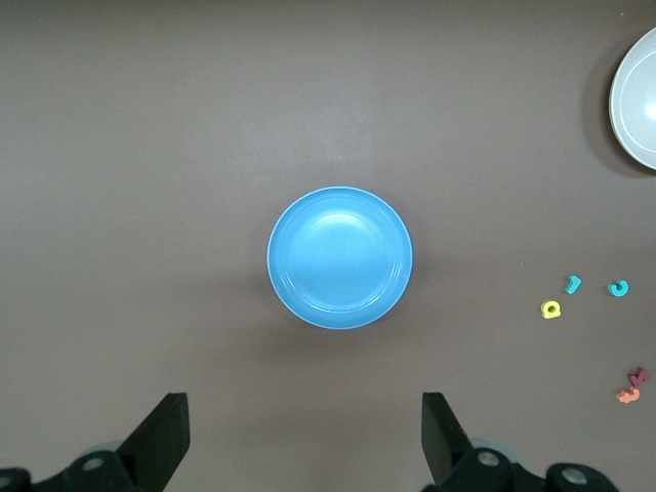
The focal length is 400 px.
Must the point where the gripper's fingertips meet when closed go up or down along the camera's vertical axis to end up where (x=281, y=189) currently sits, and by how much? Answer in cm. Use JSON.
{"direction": "up", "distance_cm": 14.8}

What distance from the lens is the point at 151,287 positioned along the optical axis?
0.569 metres

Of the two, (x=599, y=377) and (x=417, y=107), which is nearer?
(x=417, y=107)

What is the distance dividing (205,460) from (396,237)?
0.447 meters

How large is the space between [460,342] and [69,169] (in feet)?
2.000

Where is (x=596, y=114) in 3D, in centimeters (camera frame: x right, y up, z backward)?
(36.7, 18.9, -54.5)

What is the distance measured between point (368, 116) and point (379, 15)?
0.131 metres

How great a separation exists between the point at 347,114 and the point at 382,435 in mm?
475

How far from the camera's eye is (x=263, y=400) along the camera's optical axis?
0.594 m

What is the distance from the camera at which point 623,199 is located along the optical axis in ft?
1.839

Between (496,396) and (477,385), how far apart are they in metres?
0.035

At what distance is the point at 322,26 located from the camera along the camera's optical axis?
52.6cm

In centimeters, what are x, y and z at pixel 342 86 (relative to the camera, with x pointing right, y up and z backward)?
(1.6, 22.2, -53.6)

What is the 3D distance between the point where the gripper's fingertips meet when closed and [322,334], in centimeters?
42.2

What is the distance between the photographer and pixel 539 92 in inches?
21.28

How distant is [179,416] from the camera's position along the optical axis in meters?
0.143

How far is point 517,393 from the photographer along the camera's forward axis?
0.598 m

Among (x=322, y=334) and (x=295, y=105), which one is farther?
(x=322, y=334)

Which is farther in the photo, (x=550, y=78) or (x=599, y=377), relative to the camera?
(x=599, y=377)

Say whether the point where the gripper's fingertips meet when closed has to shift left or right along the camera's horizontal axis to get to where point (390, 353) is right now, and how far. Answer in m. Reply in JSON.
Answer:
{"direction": "right", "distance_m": 0.097}

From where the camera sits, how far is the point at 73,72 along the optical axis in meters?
0.529

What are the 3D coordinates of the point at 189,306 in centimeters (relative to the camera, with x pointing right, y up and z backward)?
(-20.6, -8.2, -57.4)

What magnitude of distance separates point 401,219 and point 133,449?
45.7 centimetres

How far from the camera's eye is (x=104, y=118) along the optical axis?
1.763 ft

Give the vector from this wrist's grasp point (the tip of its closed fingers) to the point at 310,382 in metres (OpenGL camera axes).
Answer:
(-0.021, -0.135, -0.427)
